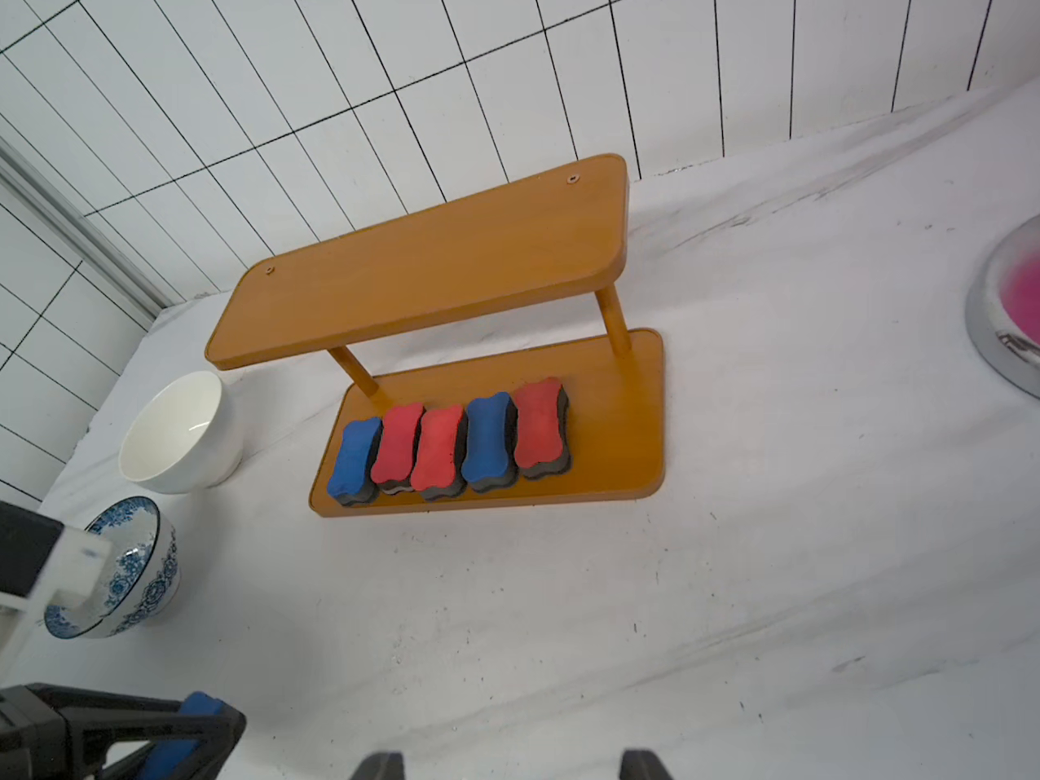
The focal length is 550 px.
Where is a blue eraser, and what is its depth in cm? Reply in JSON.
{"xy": [353, 491], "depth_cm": 42.9}
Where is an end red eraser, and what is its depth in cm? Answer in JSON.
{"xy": [402, 422], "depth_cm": 44.6}
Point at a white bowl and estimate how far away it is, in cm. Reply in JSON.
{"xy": [135, 585], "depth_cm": 43.0}
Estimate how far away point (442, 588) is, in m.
0.388
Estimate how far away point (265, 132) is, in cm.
60.1
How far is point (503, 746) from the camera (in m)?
0.317
